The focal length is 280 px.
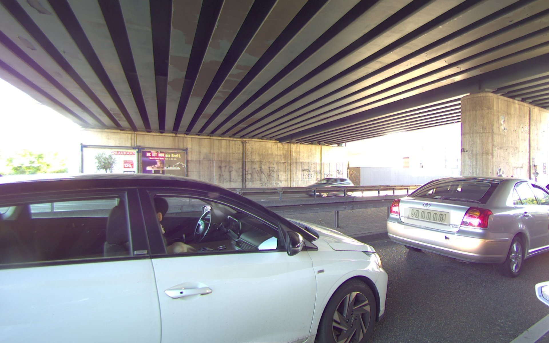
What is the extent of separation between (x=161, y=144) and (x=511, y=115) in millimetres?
23353

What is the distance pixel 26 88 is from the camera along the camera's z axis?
12.6m

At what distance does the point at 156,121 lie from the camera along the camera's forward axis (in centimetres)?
2069

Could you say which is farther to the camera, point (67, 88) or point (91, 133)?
point (91, 133)

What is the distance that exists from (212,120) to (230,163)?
7.03 meters

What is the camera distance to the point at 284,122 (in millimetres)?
21611

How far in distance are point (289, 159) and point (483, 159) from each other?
19.8 m

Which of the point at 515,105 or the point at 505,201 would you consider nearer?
the point at 505,201

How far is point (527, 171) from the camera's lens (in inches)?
560

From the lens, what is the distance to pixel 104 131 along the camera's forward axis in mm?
21686

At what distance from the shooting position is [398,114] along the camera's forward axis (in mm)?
19516

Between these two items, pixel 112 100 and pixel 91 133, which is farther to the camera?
pixel 91 133

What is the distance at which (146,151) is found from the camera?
76.0ft

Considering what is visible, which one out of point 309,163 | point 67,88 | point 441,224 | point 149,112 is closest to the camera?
point 441,224

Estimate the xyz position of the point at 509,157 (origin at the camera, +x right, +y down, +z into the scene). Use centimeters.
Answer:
(1093, -75, 1321)

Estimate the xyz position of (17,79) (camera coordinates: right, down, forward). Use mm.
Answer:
(-10515, -3673, 11410)

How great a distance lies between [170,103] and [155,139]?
9177 millimetres

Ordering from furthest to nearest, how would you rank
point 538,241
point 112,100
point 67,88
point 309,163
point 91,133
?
point 309,163, point 91,133, point 112,100, point 67,88, point 538,241

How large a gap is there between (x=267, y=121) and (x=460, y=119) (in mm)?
13345

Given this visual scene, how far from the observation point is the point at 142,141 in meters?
23.1

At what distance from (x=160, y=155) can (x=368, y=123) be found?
17.3 meters

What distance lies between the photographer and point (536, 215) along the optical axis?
4.71 meters

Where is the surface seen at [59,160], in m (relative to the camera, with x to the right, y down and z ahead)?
(-36.72, -2.16, 47.50)
